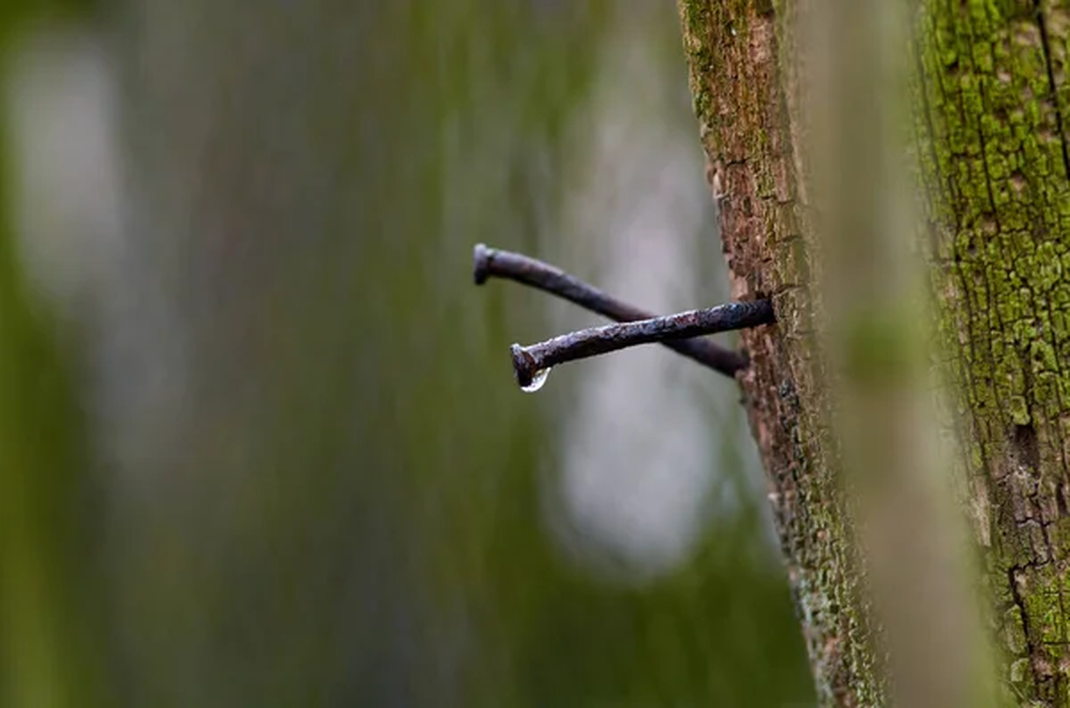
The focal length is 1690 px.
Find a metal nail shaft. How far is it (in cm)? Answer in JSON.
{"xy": [592, 302], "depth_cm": 29.5}
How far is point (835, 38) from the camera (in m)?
0.220
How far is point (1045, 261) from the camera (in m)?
0.232
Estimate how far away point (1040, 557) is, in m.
0.238
